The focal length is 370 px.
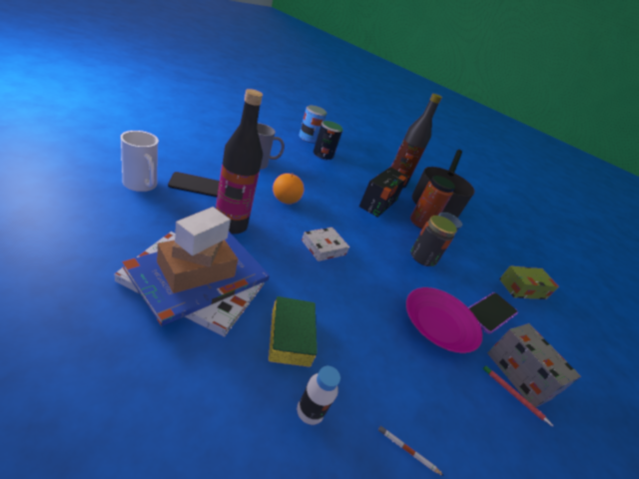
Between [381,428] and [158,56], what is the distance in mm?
1654

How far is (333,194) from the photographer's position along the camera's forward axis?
3.553ft

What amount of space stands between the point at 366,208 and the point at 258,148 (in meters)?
0.432

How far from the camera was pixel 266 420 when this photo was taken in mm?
525

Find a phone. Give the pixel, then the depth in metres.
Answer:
(492, 312), 0.850 metres

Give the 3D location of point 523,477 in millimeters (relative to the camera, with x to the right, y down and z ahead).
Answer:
(314, 367, 570)

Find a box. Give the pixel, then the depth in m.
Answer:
(382,192), 1.007 m

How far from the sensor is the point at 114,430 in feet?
1.519

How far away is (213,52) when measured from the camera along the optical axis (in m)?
1.834

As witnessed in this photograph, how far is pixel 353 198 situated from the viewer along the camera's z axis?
1.098m

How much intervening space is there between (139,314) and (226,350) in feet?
0.501

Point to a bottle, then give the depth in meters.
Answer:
[416, 141], 1.141 meters

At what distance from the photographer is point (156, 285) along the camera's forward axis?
2.005 feet

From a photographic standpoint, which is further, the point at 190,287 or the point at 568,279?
the point at 568,279

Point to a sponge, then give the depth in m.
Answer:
(293, 332), 0.609 m

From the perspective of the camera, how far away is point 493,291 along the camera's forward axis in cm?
93.0

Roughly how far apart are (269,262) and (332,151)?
585mm

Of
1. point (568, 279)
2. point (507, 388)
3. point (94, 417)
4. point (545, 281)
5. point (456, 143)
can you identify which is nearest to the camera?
point (94, 417)

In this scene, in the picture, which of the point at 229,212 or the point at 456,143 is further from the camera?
the point at 456,143

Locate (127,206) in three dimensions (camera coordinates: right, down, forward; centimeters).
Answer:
(-41.0, -7.1, 78.9)

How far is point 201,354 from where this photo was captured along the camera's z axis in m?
0.575
